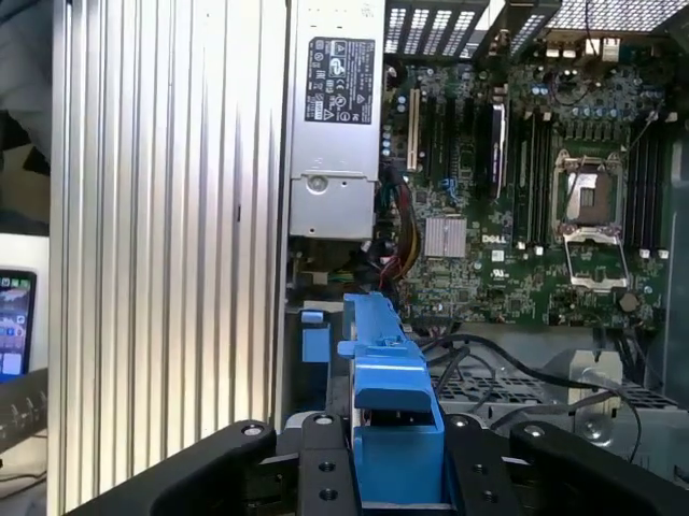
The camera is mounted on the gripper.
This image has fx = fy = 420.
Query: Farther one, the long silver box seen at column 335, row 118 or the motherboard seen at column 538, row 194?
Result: the motherboard
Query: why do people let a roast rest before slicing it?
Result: resting lets the juices settle back into the meat so less runs out when you cut it.
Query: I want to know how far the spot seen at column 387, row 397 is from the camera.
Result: 10.4 cm
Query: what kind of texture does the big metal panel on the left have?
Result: long parallel ridges
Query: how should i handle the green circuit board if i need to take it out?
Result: ground yourself first, unplug the power, and hold it by the edges without touching the components.
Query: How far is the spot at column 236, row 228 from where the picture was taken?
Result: 48.9 cm
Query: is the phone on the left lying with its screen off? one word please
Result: no
